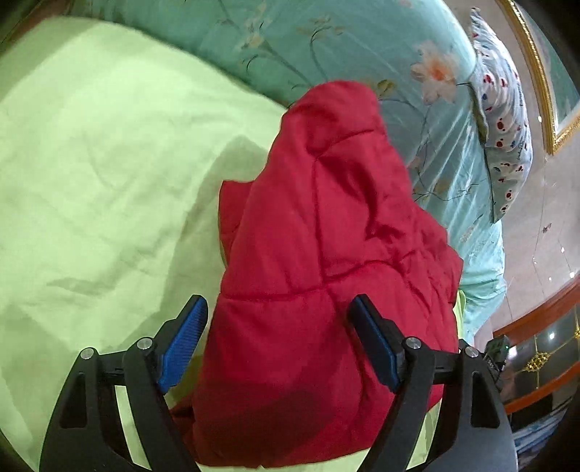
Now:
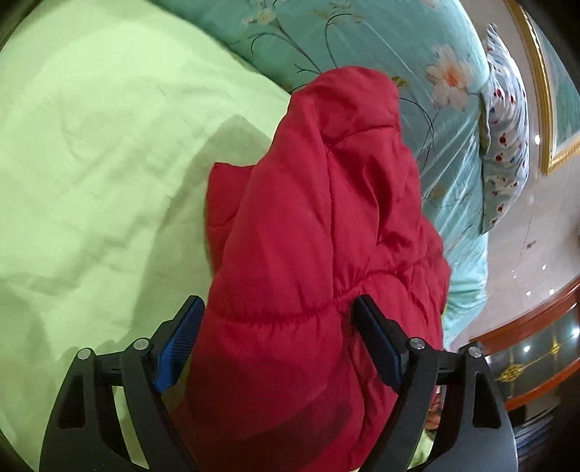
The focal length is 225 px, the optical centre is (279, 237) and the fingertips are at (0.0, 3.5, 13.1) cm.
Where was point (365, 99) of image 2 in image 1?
[345, 110]
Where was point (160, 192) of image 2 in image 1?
[179, 208]
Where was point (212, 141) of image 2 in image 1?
[219, 162]
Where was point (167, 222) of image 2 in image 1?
[186, 233]
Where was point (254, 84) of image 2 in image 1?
[253, 105]
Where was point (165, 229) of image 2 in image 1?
[185, 238]
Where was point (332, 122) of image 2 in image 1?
[318, 134]
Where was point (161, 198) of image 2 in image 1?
[180, 213]
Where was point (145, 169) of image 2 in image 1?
[165, 190]
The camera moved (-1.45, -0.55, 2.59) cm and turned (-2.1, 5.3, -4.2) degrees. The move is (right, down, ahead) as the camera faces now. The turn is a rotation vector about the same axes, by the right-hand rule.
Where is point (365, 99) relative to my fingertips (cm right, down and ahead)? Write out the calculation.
Same point in image 1: (345, 110)
Lens distortion: too large to triangulate
Estimated depth ≈ 11.3 cm
Right of the camera ≈ 5.3 cm
Down from the camera ≈ -8.6 cm
Offset = (right, down, depth) - fingertips = (5.3, -8.6, 11.3) - (0.0, 3.5, 13.1) = (5.3, -12.1, -1.8) cm
If I closed now, would that point be between the fingertips? no
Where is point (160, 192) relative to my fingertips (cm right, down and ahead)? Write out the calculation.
Same point in image 1: (179, 208)
Lens distortion: too large to triangulate
Estimated depth ≈ 12.8 cm
Right of the camera ≈ -7.7 cm
Down from the camera ≈ -2.9 cm
Offset = (right, down, depth) - fingertips = (-7.7, -2.9, 12.8) - (0.0, 3.5, 13.1) = (-7.7, -6.4, -0.3) cm
If I closed now, would that point be between the fingertips? no
